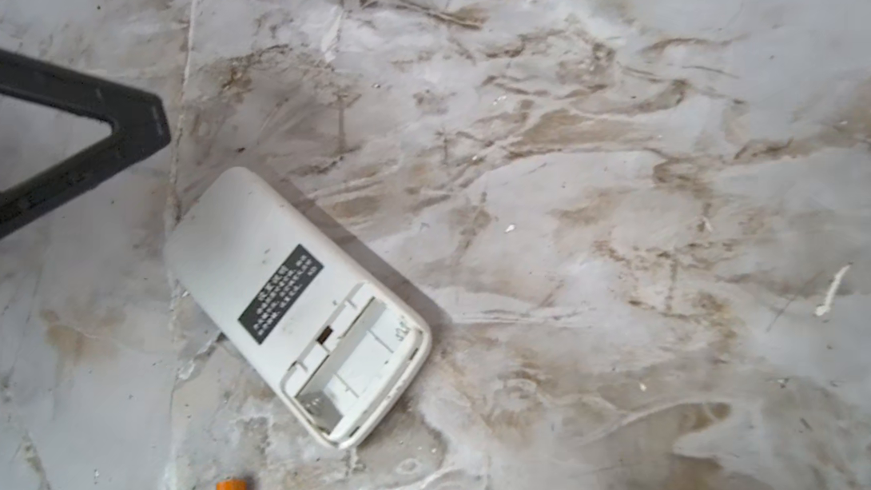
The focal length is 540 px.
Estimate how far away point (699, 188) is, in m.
0.192
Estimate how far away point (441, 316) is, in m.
0.207
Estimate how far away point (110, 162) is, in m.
0.175
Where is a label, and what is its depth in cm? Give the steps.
Position in the image: (297, 272)
Edges: (248, 332), (311, 254)
Span in the image = √((311 - 248)² + (332 - 254)²) = 100 px
True span ≈ 3.7 cm
Distance = focal length · true span / span in the image = 540 · 3.7 / 100 = 20.0 cm
